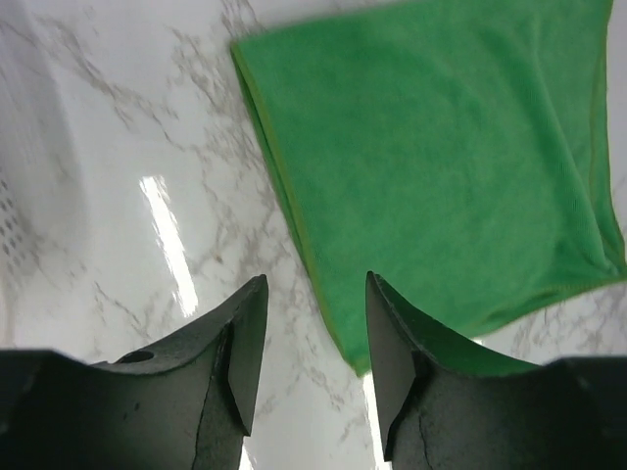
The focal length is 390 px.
How far do I need to slide sideways to line up with the green towel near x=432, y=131? That's 8.9 cm to the right.
What's the approach distance from the fingertips to the green towel? 16.9 cm forward.
